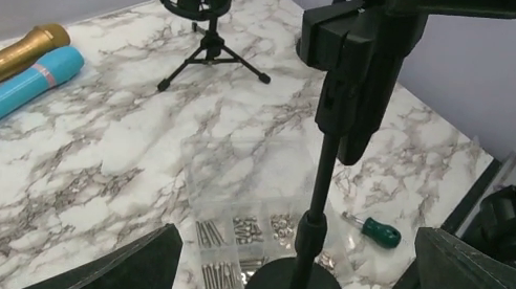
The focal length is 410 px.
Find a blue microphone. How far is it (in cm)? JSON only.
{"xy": [57, 66], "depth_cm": 60.9}
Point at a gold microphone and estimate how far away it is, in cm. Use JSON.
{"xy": [15, 58], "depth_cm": 60.3}
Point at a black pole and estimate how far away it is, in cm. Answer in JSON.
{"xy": [329, 145], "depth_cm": 26.6}
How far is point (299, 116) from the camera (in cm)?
75.1
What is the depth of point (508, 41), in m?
0.764
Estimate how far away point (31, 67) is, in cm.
59.4
